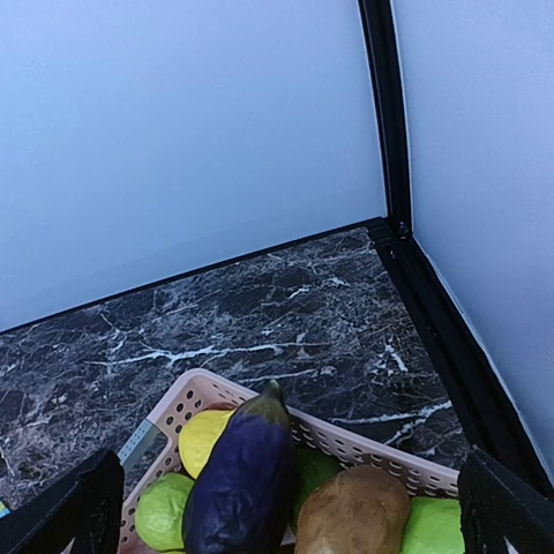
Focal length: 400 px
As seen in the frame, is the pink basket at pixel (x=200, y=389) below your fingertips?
No.
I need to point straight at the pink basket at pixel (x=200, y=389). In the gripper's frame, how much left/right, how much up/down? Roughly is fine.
To line the gripper up with the pink basket at pixel (x=200, y=389) in its own frame, it should move 8 centimetres left and 15 centimetres down.
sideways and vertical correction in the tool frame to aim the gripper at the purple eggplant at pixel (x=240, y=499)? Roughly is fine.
The sideways and vertical offset from the gripper's axis to the purple eggplant at pixel (x=240, y=499) is 3 centimetres left and 13 centimetres down.
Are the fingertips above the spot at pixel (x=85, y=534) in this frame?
Yes.
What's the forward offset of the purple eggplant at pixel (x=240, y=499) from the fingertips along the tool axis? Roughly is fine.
The axial distance from the jaws to the purple eggplant at pixel (x=240, y=499) is 8 centimetres.
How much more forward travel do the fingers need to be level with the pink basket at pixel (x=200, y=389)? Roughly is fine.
The along-axis distance from the fingertips to the pink basket at pixel (x=200, y=389) works out to 20 centimetres.
